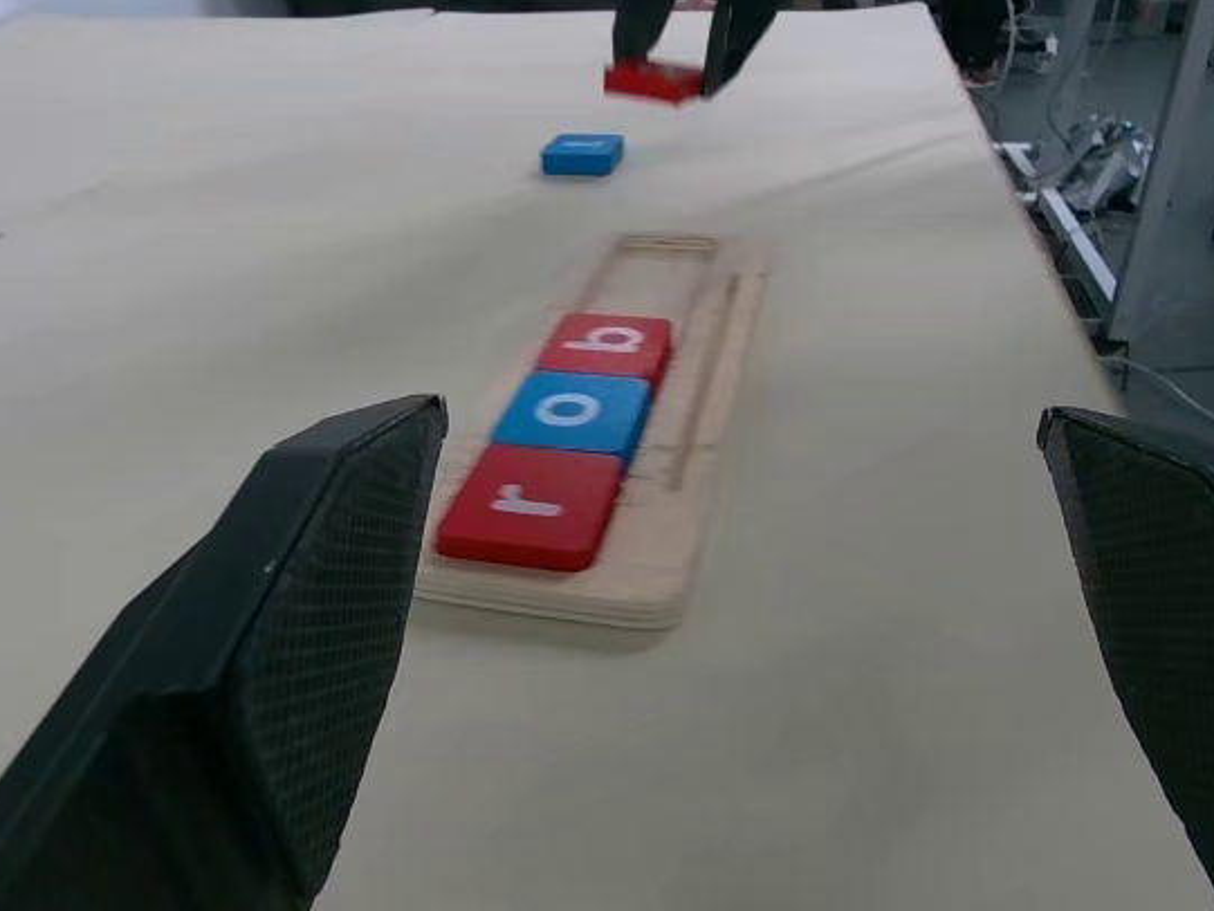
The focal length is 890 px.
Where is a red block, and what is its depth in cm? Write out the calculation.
Location: (530, 508)
Opposite edges: (457, 499), (608, 516)
Apparent size = √((608 − 457)² + (516 − 499)²) = 152 px
Actual size ≈ 3.0 cm
Distance = focal length × actual size ÷ apparent size = 890 × 3.0 ÷ 152 = 17.6 cm
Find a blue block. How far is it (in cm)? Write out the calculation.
Location: (564, 411)
Opposite edges: (512, 402), (645, 423)
Apparent size = √((645 − 512)² + (423 − 402)²) = 135 px
Actual size ≈ 3.1 cm
Distance = focal length × actual size ÷ apparent size = 890 × 3.1 ÷ 135 = 20.4 cm
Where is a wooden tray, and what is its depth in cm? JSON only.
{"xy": [690, 281], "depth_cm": 27.1}
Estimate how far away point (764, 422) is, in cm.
21.1
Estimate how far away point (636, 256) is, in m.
0.29
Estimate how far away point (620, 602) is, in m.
0.16
